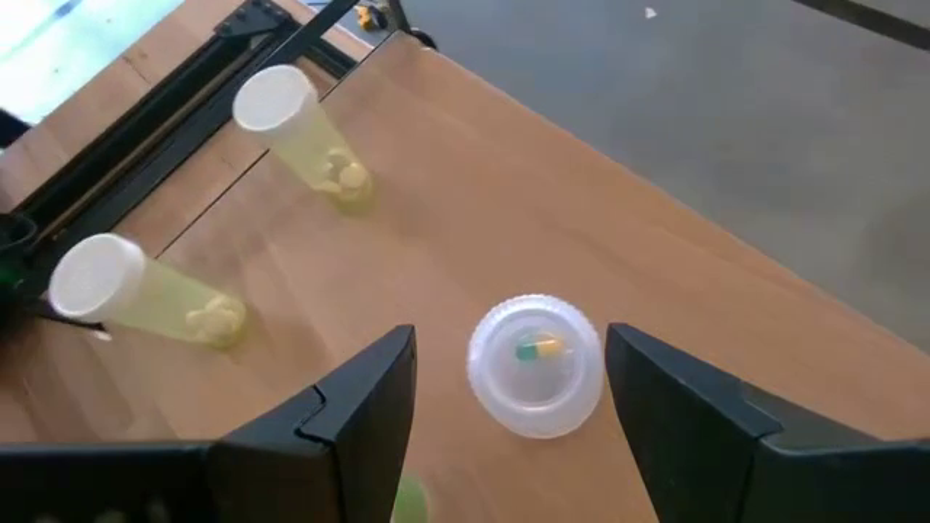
the white cap near (x=98, y=273) grasp width:
2.5 centimeters.
